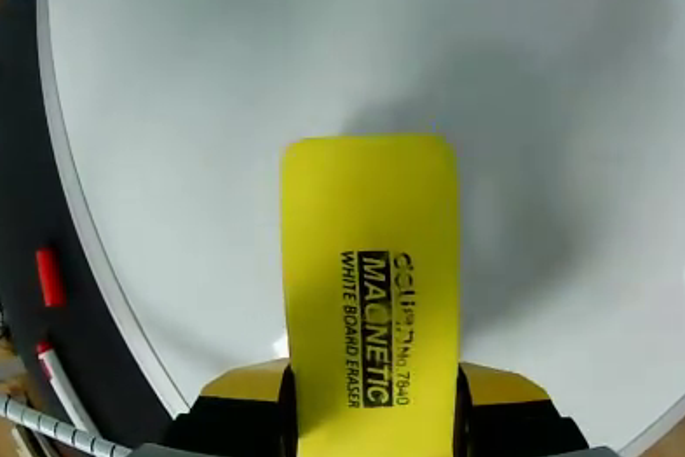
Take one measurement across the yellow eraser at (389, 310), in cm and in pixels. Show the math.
True size ≈ 4.3 cm
Edge pixels: (287, 313), (457, 309)
Apparent size = √((457 − 287)² + (313 − 309)²) = 170 px
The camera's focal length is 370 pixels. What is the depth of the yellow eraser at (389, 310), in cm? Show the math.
Distance from the camera = focal length × true size / apparent size = 370 × 4.3 / 170 = 9.4 cm
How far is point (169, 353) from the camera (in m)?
0.16
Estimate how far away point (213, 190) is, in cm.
16.0
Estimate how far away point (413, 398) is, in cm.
8.6
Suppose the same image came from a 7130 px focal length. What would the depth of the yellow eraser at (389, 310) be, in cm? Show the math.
Distance from the camera = focal length × true size / apparent size = 7130 × 4.3 / 170 = 180.3 cm
